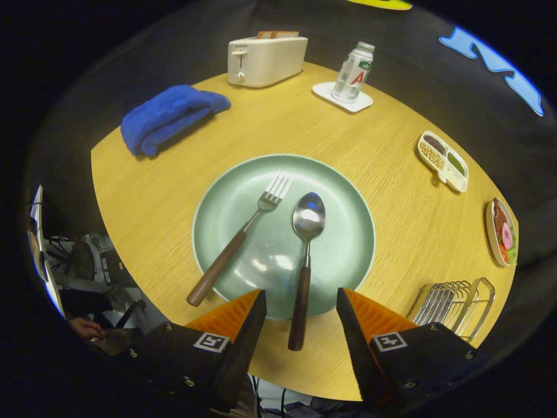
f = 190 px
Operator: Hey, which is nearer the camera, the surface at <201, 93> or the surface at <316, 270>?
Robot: the surface at <316, 270>
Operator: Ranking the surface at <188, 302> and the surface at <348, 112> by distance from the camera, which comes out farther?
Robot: the surface at <348, 112>
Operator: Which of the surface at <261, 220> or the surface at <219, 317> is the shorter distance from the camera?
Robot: the surface at <219, 317>
